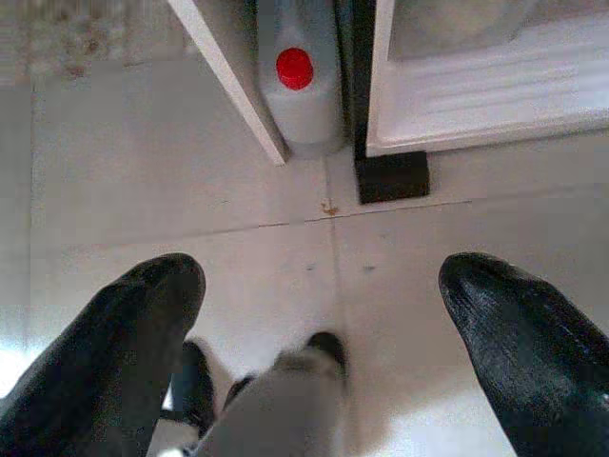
### Find the distance between the surface at (255, 329) and the camera.
25.8 inches.

### closest to cam between the surface at (402, 132) and the surface at (245, 82)?
The surface at (245, 82).

### whats closer to the camera the surface at (533, 129) or the surface at (105, 29)
The surface at (533, 129).

### I'd like the distance from the camera to the surface at (575, 90).
22.4 inches.

### what depth is the surface at (387, 406) at
24.0 inches.

